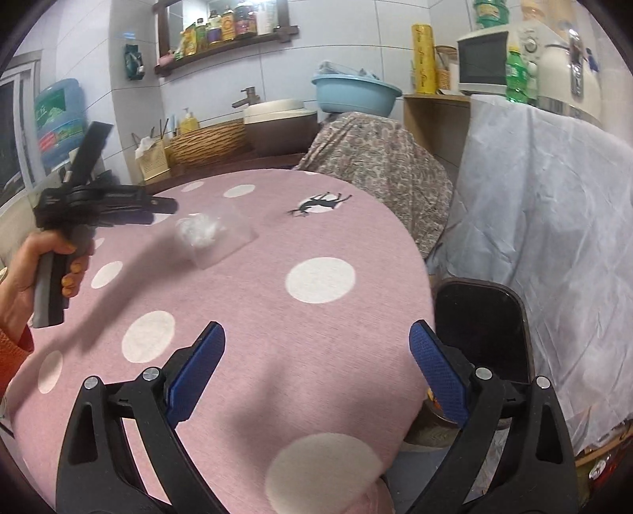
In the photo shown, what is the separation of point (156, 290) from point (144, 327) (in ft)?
0.195

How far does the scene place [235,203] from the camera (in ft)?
1.424

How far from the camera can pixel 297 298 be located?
8.91 inches

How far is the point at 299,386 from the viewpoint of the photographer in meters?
0.154

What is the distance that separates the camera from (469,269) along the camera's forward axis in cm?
56.4

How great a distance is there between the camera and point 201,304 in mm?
227

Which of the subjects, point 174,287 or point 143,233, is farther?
point 143,233

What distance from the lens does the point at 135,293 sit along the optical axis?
24.6 centimetres

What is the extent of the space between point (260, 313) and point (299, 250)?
102 millimetres

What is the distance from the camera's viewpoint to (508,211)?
0.414 m

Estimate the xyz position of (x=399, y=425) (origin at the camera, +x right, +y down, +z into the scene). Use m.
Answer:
(0.053, 0.109, 0.122)

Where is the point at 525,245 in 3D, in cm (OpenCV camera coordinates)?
(42.8, -2.0, 36.2)

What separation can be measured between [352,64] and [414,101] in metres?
0.360

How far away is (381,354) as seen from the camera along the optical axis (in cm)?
16.9

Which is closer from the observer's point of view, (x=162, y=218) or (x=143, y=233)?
(x=143, y=233)

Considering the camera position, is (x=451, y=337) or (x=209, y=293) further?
(x=451, y=337)

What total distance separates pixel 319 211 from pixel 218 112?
1072 mm

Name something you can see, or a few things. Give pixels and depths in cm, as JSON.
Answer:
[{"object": "dark bin", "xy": [480, 328], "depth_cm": 45.6}]
